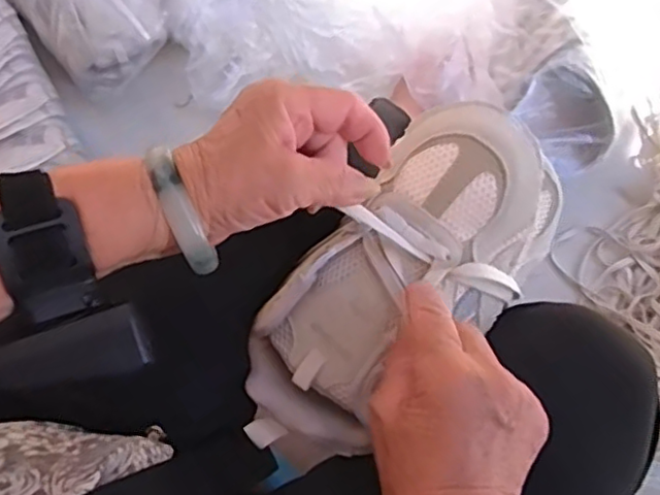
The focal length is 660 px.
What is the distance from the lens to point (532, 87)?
70.8 centimetres

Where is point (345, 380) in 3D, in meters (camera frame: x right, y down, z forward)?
(0.009, 0.074, 0.370)

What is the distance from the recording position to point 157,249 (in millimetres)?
304

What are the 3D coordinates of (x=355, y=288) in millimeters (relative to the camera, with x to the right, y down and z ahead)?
(15, 24, 381)

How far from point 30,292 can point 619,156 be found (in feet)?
2.476

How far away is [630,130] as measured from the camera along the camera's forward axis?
83.9cm

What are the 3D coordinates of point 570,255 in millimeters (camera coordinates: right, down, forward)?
(287, 9, 792)

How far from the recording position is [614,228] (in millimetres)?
805

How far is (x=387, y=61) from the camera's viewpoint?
0.788 metres

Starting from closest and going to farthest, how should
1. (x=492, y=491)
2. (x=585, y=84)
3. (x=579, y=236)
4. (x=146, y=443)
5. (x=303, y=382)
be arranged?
(x=492, y=491) < (x=146, y=443) < (x=303, y=382) < (x=585, y=84) < (x=579, y=236)

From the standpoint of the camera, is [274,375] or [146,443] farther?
[274,375]

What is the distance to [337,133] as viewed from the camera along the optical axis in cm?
33.6

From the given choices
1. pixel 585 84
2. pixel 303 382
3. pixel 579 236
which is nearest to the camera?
pixel 303 382

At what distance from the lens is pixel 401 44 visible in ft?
2.535

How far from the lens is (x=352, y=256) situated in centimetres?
38.0

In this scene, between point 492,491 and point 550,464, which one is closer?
point 492,491

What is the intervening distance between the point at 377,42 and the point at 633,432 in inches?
20.86

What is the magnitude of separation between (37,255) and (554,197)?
335mm

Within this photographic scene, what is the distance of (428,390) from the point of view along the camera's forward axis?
284 millimetres

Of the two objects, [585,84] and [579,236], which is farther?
[579,236]

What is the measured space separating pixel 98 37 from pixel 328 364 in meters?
0.561

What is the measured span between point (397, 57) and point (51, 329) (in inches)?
23.42

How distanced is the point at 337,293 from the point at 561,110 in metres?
0.466
